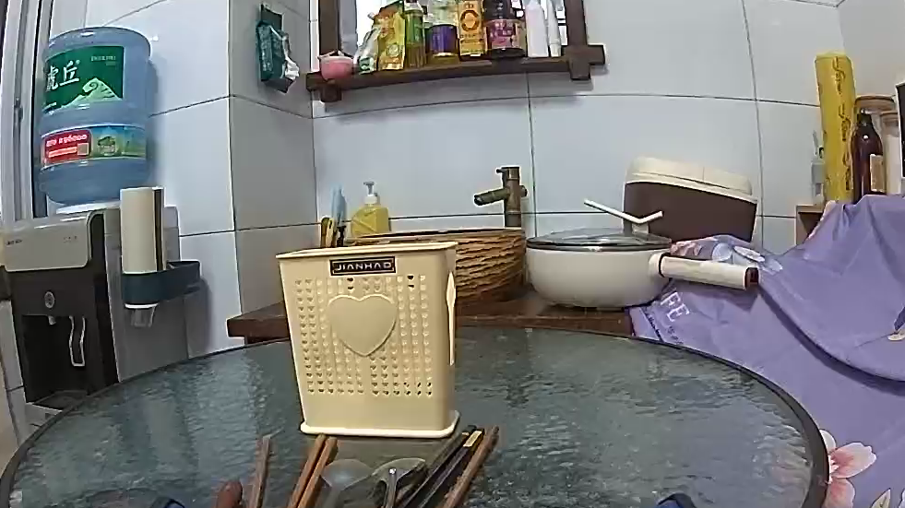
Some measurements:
[request] Looking at this image, is the cream perforated utensil holder at (369, 315) narrow enough for a gripper whose fingers open to 2 in?
[reply] No
[request] For the cream perforated utensil holder at (369, 315) to reach the brown woven bowl at (492, 256), which depth direction relative to the camera is needed: farther or closer?
[reply] Farther
